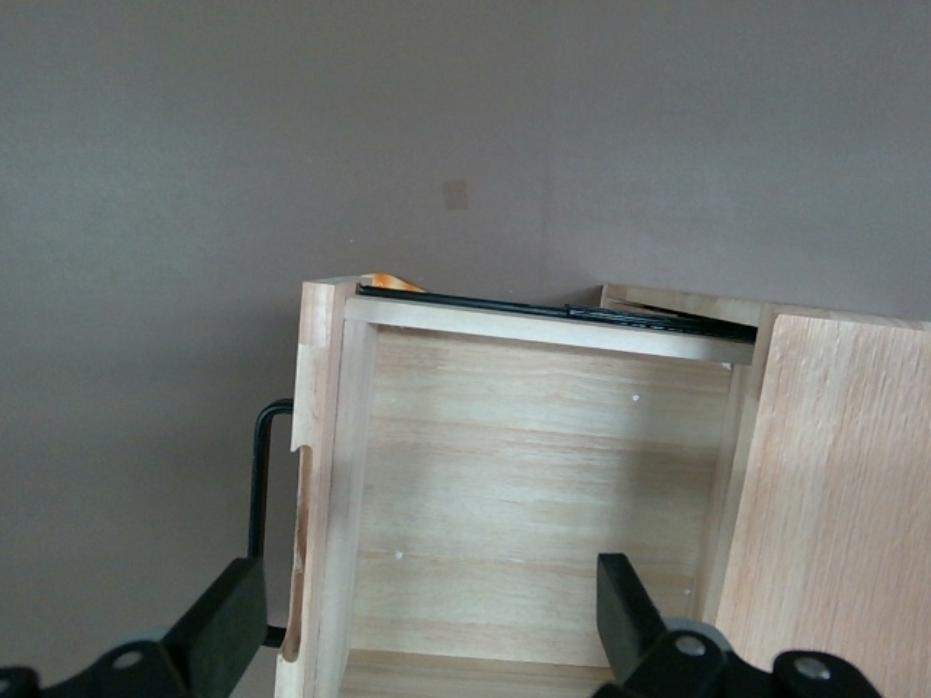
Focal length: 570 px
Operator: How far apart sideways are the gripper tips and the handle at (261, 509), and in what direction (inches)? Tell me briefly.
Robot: 4.8 in to the left or so.
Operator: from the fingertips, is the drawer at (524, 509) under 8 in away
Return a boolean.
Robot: false
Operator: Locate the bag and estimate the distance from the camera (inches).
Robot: I can't tell, because I don't see any bag.
